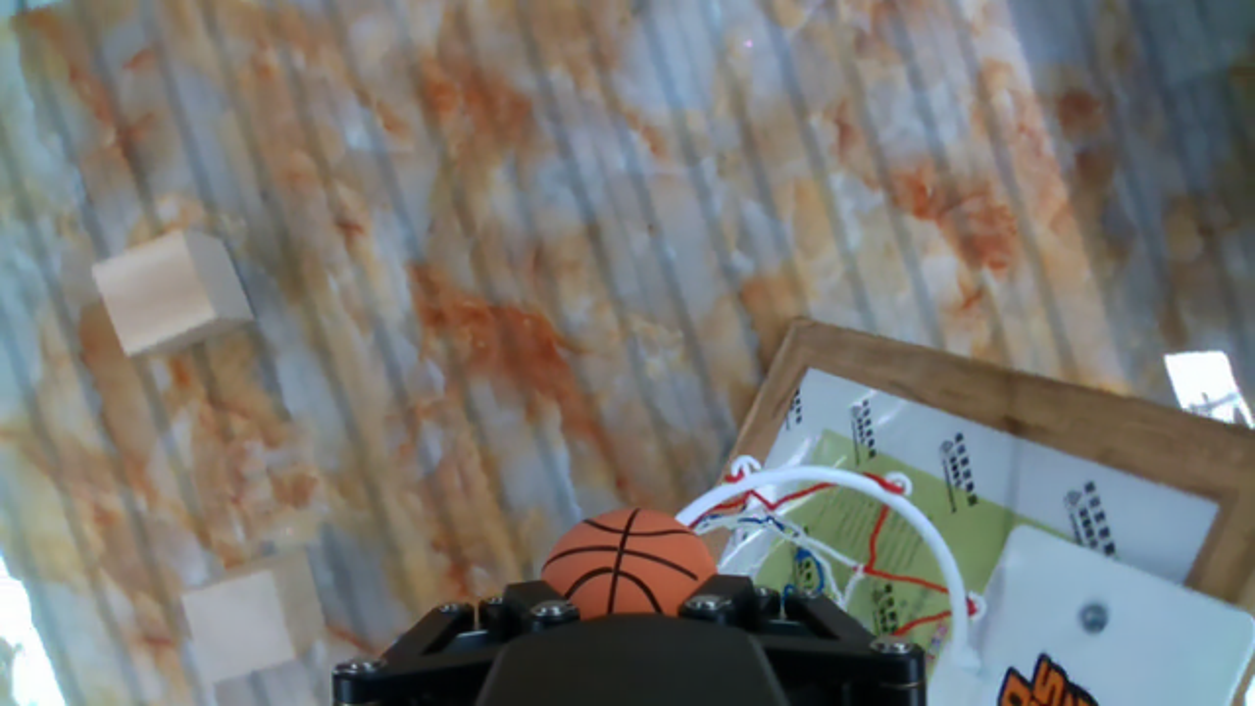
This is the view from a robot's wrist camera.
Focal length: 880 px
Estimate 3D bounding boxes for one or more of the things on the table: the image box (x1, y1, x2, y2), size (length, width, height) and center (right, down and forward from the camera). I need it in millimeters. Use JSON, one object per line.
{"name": "wooden block", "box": [92, 231, 253, 355], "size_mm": [70, 67, 63], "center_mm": [-287, -36, 582]}
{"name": "wooden block", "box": [182, 553, 326, 682], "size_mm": [66, 66, 64], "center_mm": [-241, 167, 585]}

